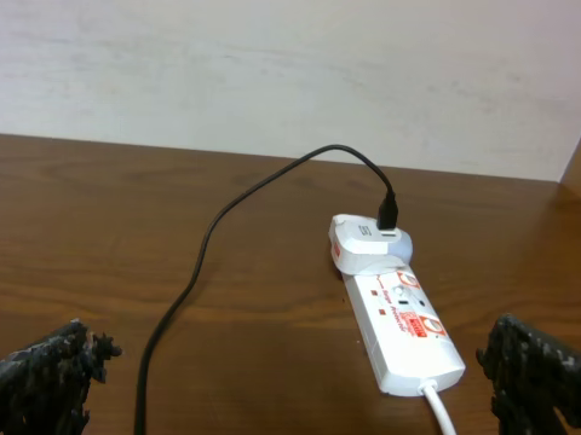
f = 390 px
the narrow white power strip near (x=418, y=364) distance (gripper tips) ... 8.6 inches
